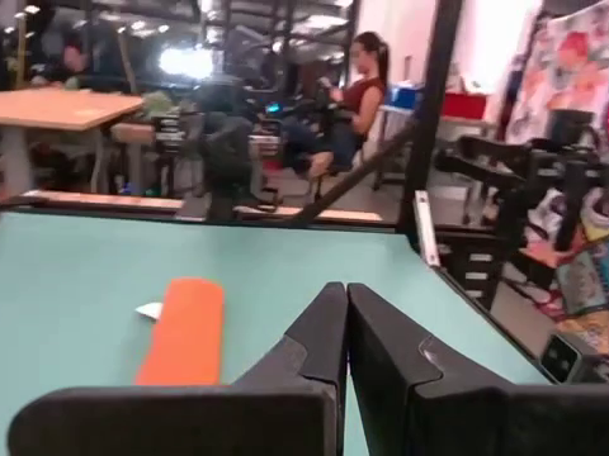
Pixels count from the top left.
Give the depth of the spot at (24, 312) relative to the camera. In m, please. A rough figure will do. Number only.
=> 0.5
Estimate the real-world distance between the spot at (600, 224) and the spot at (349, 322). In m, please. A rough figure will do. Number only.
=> 2.4
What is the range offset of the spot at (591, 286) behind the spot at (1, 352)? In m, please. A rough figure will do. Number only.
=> 1.6
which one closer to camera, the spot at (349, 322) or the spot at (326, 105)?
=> spot at (349, 322)
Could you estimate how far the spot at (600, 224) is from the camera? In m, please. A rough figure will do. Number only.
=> 2.0
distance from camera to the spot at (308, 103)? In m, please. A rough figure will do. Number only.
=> 2.3
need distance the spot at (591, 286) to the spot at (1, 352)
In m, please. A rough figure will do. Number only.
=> 2.4
